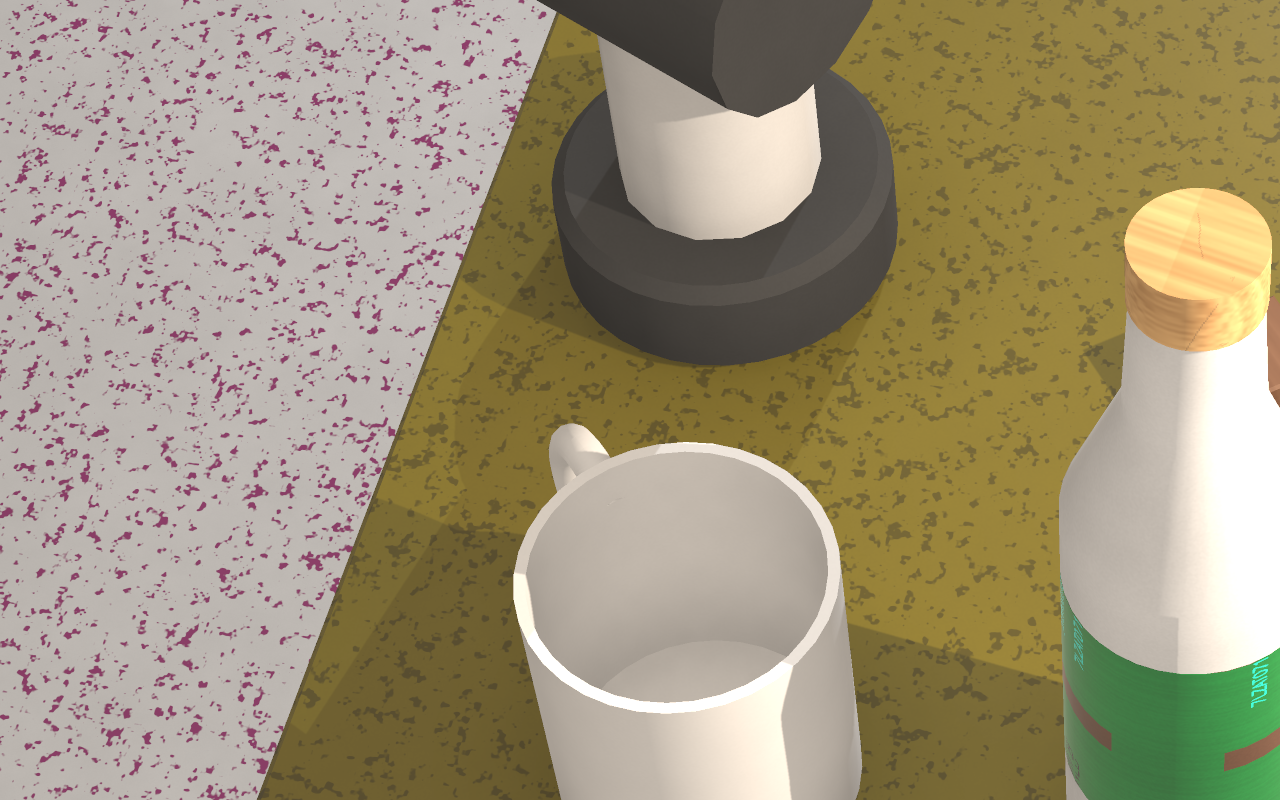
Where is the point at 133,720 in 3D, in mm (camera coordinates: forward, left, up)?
(1948, 275, -174)

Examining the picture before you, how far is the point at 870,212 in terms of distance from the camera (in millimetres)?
1011

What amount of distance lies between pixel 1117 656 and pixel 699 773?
0.114 m

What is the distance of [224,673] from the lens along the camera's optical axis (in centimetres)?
196.0

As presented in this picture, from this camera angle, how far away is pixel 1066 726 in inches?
34.44

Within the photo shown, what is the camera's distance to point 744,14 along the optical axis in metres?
0.914

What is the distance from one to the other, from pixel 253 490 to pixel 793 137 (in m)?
1.083

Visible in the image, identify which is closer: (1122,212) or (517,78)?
(1122,212)

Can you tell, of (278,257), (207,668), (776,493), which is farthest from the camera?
(278,257)

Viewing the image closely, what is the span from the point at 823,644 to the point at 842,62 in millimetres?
280

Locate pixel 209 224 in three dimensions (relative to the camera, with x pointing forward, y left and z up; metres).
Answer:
(2.161, 0.259, 0.106)

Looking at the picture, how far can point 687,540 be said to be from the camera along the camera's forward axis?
92.7 cm

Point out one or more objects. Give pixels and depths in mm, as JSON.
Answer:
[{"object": "mug", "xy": [684, 623], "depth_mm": 956}]

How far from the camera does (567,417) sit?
3.347ft

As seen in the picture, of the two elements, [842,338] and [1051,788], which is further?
[842,338]

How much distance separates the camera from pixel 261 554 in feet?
6.583

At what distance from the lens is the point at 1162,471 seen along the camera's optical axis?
0.774 m

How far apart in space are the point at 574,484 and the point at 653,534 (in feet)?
0.123
